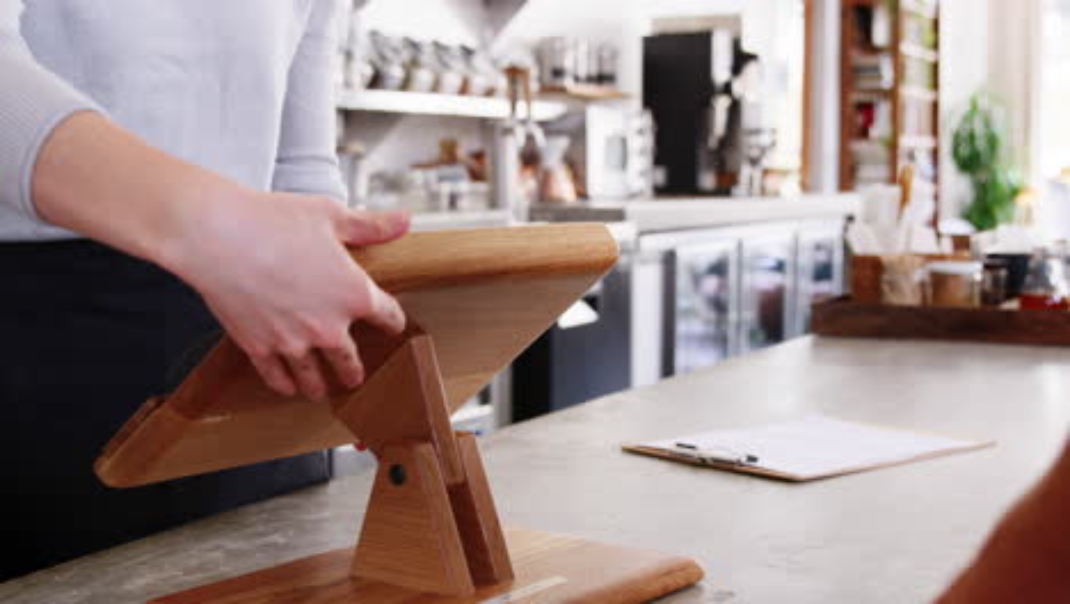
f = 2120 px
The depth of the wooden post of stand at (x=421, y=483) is 139.8 cm.
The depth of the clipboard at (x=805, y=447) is 201.8 cm.
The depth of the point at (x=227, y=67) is 180.8 cm.
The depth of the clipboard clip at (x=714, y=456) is 194.2 cm.
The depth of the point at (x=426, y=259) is 133.7 cm.
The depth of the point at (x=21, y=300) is 174.7 cm.
